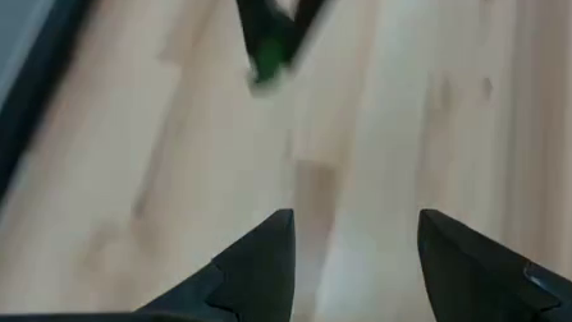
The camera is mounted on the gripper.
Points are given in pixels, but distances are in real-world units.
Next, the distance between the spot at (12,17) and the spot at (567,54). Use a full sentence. The 3D distance between the spot at (12,17) and the spot at (567,54) comes to 181.7 centimeters.
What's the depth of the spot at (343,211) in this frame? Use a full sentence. The camera depth at the spot at (343,211) is 25.3 centimeters.
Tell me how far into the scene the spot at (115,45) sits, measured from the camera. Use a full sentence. Judging by eye, the spot at (115,45) is 32.7 centimeters from the camera.
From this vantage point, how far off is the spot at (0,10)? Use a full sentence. From where the picture was taken, the spot at (0,10) is about 158.8 centimeters away.
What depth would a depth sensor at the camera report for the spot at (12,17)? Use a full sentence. The depth of the spot at (12,17) is 156.9 centimeters.
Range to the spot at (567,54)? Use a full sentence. The z-distance from the camera to the spot at (567,54) is 25.7 centimeters.
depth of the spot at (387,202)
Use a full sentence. From where the picture was taken, the spot at (387,202) is about 25.0 centimeters away.
